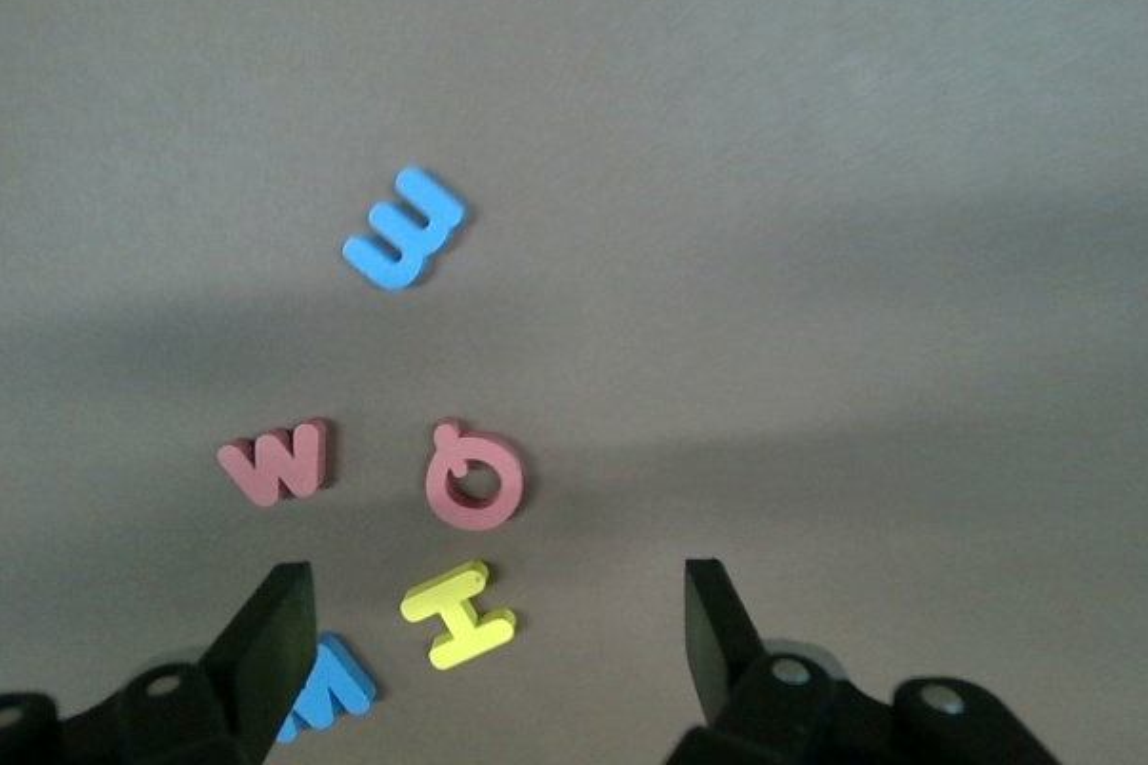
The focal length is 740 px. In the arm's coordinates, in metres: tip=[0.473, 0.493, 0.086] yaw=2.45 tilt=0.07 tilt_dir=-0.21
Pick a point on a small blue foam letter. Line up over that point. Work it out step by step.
Small blue foam letter: pixel (415, 240)
Going straight down, the gripper lands at: (530, 449)
Offset right in the image ≈ -0.034 m
Offset up in the image ≈ 0.071 m
Image right, in the arm's axes = (cos(yaw), sin(yaw)) = (cos(2.45), sin(2.45)) = (-0.770, 0.638)
Image up, in the arm's axes = (-sin(yaw), cos(yaw)) = (-0.638, -0.770)
Move = offset right × image right + offset up × image up = -0.034 × (-0.770, 0.638) + 0.071 × (-0.638, -0.770) = (-0.019, -0.076) m
Goal = tip + move = (0.473, 0.493) + (-0.019, -0.076) = (0.454, 0.417) m
Length of the move = √((-0.019)² + (-0.076)²) = 0.078 m
Lined up already (within 0.02 m)? 0.078 ≥ 0.02, so no
